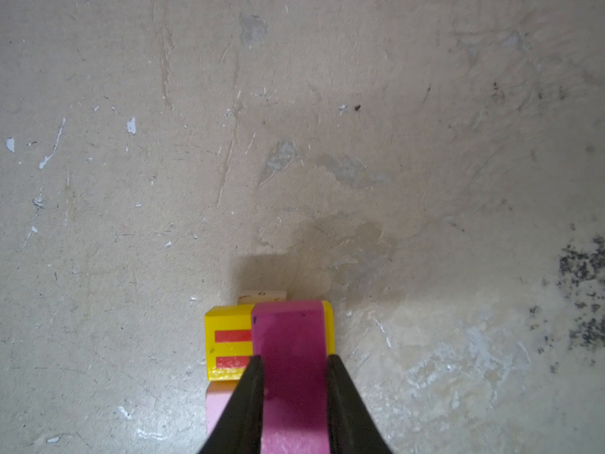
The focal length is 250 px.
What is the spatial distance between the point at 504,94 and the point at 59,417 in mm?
303

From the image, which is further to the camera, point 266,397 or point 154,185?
point 154,185

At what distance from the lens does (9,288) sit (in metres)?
0.140

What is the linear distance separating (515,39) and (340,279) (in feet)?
0.521

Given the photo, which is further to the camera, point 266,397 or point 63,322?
point 63,322

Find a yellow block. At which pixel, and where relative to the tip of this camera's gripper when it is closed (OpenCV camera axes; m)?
(228, 325), offset (-0.028, -0.009, 0.019)

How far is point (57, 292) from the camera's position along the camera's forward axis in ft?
0.460

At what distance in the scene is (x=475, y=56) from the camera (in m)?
0.146

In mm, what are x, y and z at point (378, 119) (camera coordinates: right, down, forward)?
(42, -56, 145)

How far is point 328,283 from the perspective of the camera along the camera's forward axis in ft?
0.469

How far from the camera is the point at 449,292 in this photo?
144 mm

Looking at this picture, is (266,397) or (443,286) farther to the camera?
(443,286)

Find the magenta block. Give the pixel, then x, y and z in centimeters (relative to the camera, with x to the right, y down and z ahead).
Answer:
(292, 342), at (-0.4, 3.8, 9.0)

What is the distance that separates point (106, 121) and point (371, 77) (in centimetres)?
15.3

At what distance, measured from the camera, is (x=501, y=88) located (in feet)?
0.480

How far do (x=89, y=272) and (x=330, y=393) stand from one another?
0.479 ft

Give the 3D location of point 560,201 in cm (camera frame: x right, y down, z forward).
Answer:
(14.2, -1.3, 14.6)

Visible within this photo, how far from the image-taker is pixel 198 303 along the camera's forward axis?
14.2cm

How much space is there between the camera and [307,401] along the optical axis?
89 millimetres
